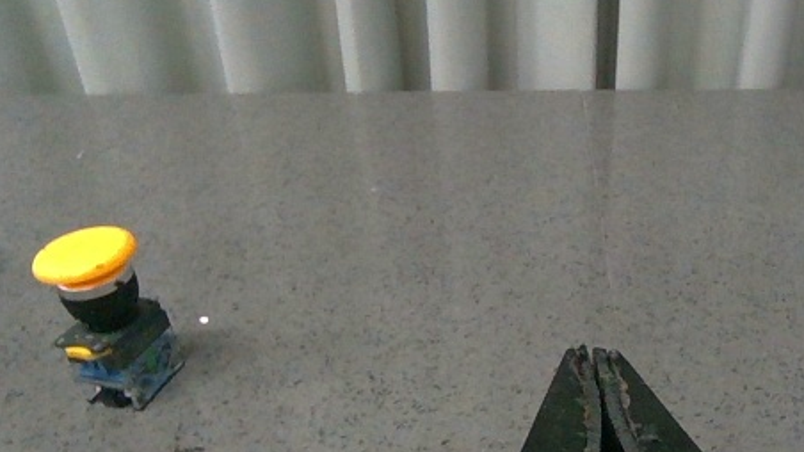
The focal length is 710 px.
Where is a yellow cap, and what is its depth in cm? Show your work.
Pixel: (88, 257)
Edge pixels: (36, 257), (130, 257)
Size in pixels = 130 − 36 = 94 px
Real size ≈ 3.6 cm
Distance = focal length × real size ÷ size in pixels = 710 × 3.6 ÷ 94 = 27.2 cm
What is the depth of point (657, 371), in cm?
33.6
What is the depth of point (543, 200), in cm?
48.5
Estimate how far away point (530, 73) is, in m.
0.698
